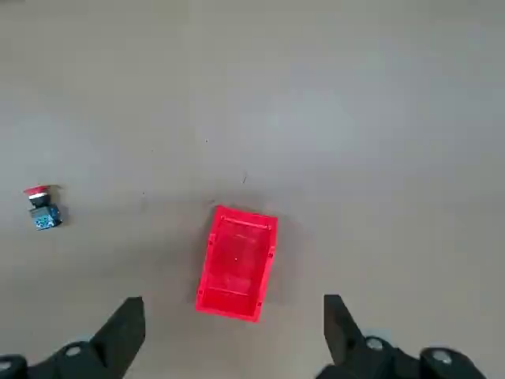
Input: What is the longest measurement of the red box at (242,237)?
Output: 0.178 meters.
